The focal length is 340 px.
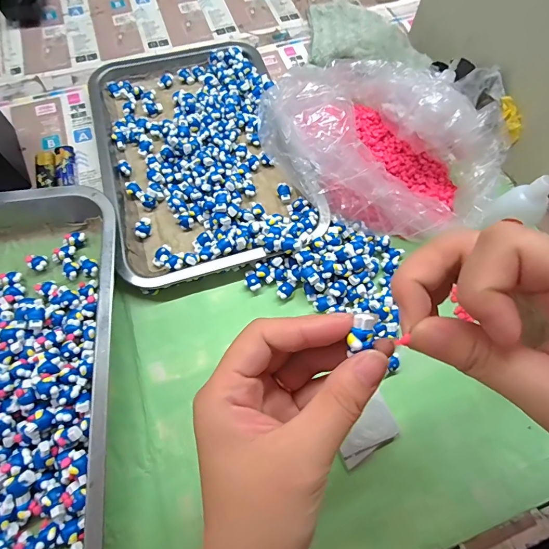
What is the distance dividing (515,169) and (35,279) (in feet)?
1.681

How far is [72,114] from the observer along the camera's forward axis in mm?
413

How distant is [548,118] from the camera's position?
13.08 inches

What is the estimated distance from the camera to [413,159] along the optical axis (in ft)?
1.204

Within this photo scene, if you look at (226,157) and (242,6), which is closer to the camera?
(226,157)

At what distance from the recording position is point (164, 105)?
1.366ft

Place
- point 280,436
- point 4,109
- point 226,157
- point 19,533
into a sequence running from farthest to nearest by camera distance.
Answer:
point 4,109 → point 226,157 → point 19,533 → point 280,436

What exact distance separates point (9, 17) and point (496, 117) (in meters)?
0.617

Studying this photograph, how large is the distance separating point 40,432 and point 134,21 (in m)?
0.531

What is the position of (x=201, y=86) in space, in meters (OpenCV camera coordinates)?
(-0.092, -0.239, 0.433)

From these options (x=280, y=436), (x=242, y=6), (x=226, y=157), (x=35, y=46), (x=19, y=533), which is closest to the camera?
(x=280, y=436)

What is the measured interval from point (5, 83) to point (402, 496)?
0.621 meters

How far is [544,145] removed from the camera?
34.4cm

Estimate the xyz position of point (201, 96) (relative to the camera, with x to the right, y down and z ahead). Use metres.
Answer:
(-0.088, -0.214, 0.412)

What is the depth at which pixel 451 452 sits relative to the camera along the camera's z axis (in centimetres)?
27.0

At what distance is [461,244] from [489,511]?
0.772ft

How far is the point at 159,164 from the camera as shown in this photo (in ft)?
1.216

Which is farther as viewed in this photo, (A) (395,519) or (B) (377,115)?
(B) (377,115)

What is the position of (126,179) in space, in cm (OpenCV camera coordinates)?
(-16.1, -10.4, 37.2)

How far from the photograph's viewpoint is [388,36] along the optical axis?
0.449m

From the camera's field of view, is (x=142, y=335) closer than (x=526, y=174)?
Yes

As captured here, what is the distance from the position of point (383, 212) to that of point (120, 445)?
305mm

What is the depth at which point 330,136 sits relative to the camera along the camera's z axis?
0.975 feet
